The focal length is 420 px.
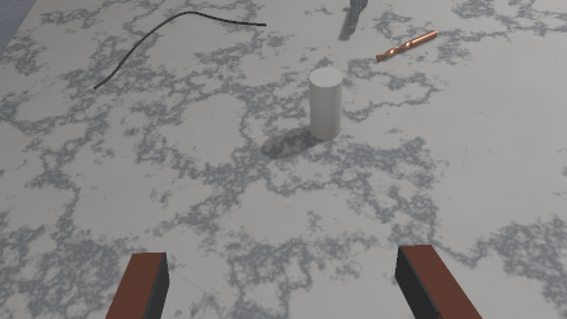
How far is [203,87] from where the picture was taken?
47.0 centimetres

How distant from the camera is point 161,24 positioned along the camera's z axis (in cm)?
57.3

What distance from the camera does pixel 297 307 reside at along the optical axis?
0.289 m

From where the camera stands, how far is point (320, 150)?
1.282ft

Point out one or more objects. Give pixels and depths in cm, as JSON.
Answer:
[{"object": "cylinder", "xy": [325, 103], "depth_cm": 36.7}, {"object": "bolt", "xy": [356, 5], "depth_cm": 53.7}]

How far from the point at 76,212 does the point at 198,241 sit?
0.389 feet

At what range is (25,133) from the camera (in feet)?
1.434

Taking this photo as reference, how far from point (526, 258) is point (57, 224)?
1.203 ft

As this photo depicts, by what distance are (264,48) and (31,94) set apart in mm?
284

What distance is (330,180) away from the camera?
36.5 centimetres

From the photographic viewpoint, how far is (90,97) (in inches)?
18.65

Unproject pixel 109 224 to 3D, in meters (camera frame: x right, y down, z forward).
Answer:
(-0.147, 0.055, 0.347)

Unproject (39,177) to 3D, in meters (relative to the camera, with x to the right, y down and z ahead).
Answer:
(-0.234, 0.017, 0.390)

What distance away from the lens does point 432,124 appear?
15.93 inches
